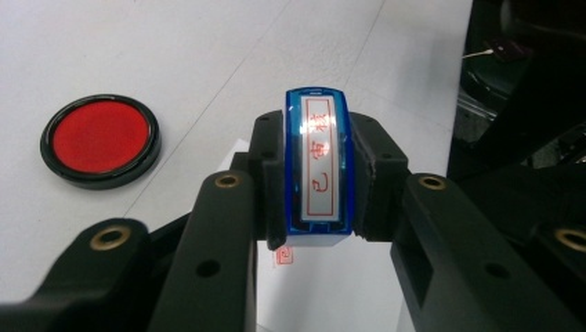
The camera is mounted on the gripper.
The blue stamp seen at (318,169) and the spot at pixel (97,108): how much farther off is the second one, in inches? Just the number.
4
camera to the spot at pixel (459,44) longer than camera to the spot at pixel (138,181)?
yes
Which is nearer to the camera, would you say: the spot at pixel (496,71) or the spot at pixel (434,240)?
spot at pixel (434,240)
